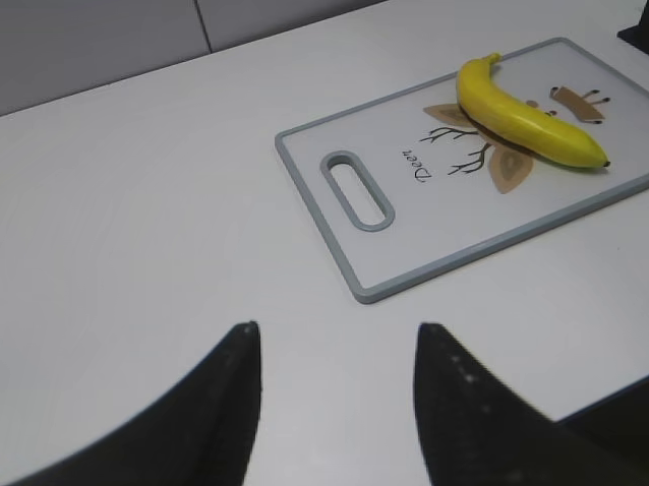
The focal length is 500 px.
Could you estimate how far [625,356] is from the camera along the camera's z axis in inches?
13.30

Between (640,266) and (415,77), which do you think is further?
(415,77)

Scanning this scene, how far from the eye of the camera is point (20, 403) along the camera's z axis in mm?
360

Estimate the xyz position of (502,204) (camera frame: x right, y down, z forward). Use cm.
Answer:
(15.0, -3.2, 42.3)

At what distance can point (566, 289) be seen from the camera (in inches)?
14.70

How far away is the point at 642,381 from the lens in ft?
1.073

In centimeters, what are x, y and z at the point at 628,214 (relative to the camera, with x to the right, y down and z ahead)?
(24.8, -2.4, 41.2)

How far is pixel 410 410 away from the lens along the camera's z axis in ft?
1.082

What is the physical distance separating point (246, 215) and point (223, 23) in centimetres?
31.1

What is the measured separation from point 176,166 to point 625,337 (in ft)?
1.349

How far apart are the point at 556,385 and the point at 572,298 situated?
7.1cm

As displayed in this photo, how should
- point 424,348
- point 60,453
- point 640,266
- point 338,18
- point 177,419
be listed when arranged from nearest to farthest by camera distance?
point 177,419, point 424,348, point 60,453, point 640,266, point 338,18

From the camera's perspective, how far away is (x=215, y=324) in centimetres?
38.3

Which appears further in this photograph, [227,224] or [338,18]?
[338,18]

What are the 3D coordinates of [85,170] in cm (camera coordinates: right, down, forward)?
(-24.3, -7.4, 51.1)

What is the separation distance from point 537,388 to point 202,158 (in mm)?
363

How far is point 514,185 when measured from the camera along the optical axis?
17.12 inches

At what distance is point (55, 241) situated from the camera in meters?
0.454

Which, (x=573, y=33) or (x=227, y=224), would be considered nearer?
(x=227, y=224)

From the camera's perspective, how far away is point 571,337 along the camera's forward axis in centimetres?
35.0

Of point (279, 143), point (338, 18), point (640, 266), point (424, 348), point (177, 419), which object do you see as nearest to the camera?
point (177, 419)

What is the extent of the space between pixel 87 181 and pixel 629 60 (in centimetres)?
57.9

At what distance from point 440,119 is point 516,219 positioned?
14.3cm
